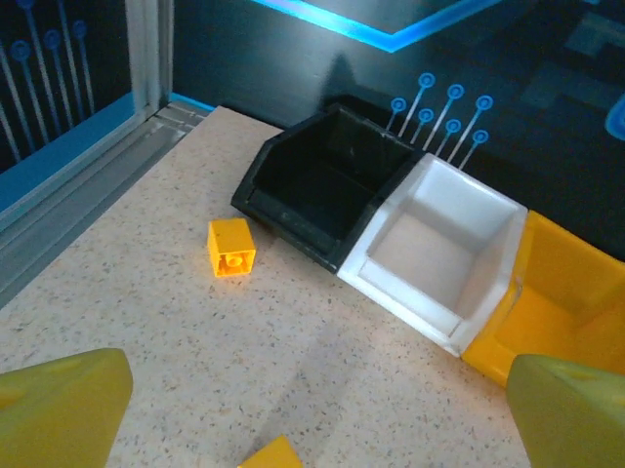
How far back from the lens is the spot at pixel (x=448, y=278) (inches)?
It's about 16.0 inches away.
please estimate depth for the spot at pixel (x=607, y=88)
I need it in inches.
The camera is 16.1 inches from the spot at pixel (x=607, y=88).
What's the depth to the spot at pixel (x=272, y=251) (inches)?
That's 14.5 inches.
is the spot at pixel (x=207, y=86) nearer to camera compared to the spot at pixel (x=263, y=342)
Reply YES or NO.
NO
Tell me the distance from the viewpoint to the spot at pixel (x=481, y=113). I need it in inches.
Around 18.0 inches.
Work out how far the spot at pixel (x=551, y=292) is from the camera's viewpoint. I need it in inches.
It's roughly 16.2 inches from the lens.
